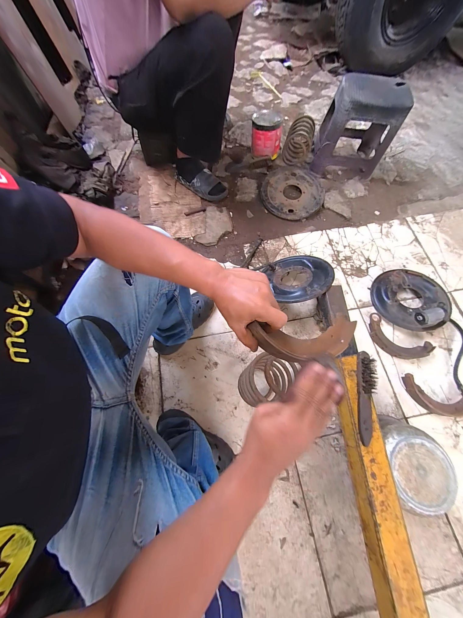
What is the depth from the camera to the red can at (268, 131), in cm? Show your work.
Edge pixels: (267, 109), (266, 157)
Real span across the line of sight ≈ 24.8 cm
Apparent span = √((267 - 266)² + (157 - 109)²) = 48 px
Focal length ≈ 200 px
Distance from the camera = focal length × real span / apparent span = 200 × 24.8 / 48 = 103.3 cm
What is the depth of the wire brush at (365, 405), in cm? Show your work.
Edge pixels: (366, 353), (366, 447)
Real span across the line of sight ≈ 25.2 cm
Apparent span = 447 - 353 = 94 px
Distance from the camera = focal length × real span / apparent span = 200 × 25.2 / 94 = 53.6 cm
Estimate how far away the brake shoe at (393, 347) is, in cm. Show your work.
Edge pixels: (369, 317), (433, 351)
Real span across the line of sight ≈ 27.6 cm
Apparent span = √((433 - 369)² + (351 - 317)²) = 72 px
Distance from the camera = focal length × real span / apparent span = 200 × 27.6 / 72 = 76.7 cm
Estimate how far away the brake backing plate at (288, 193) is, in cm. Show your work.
Edge pixels: (260, 193), (325, 193)
Real span across the line of sight ≈ 32.6 cm
Apparent span = 325 - 260 = 65 px
Distance from the camera = focal length × real span / apparent span = 200 × 32.6 / 65 = 100.3 cm
